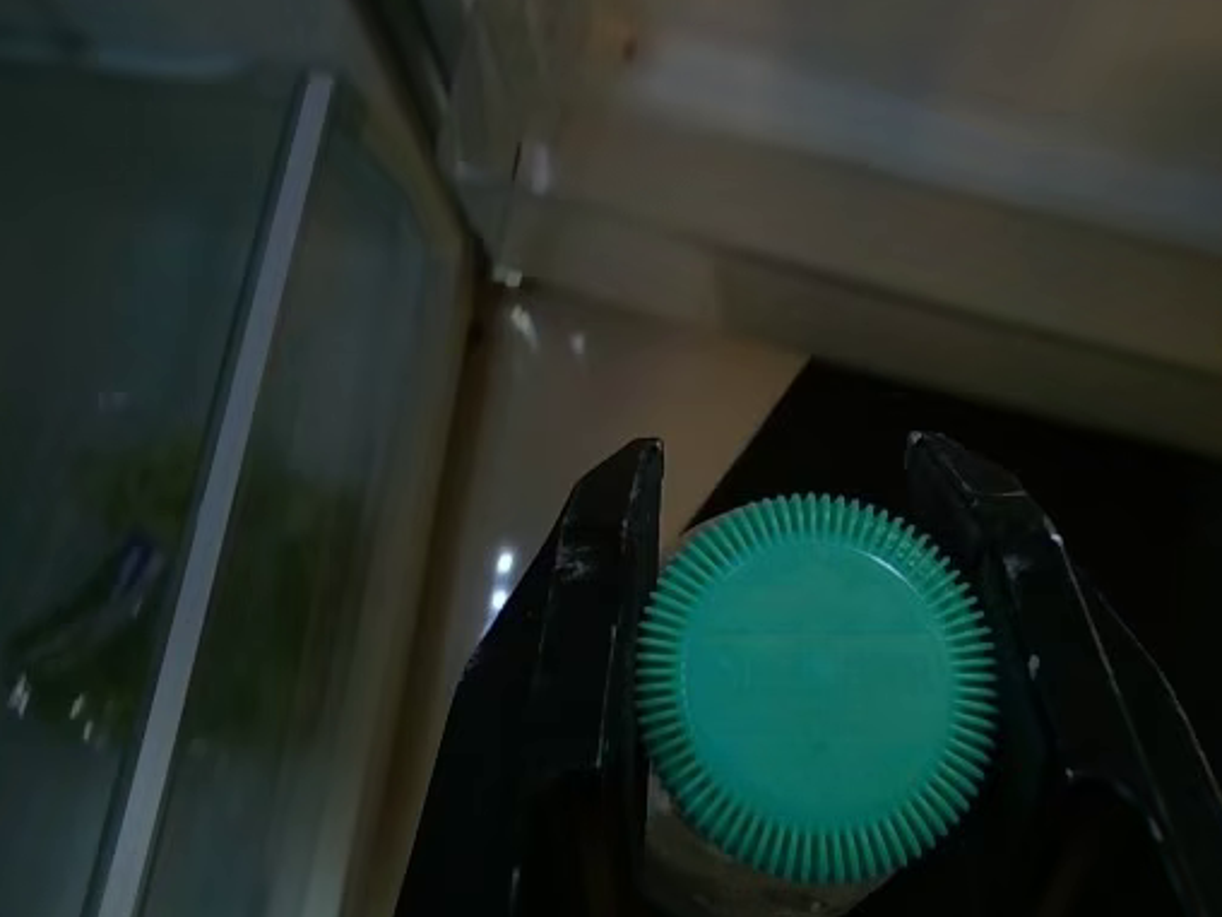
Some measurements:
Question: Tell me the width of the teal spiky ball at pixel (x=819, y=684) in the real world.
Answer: Approximately 2.8 cm.

